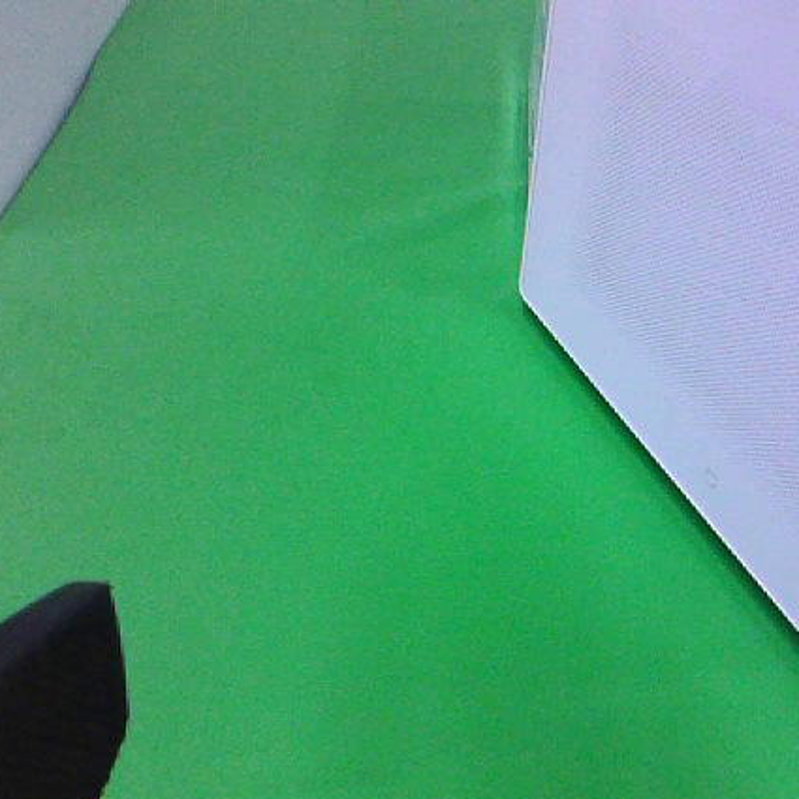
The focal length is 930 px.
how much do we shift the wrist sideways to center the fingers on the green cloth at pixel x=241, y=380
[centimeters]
12.3cm left
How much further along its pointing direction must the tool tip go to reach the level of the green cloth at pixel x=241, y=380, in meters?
0.343m
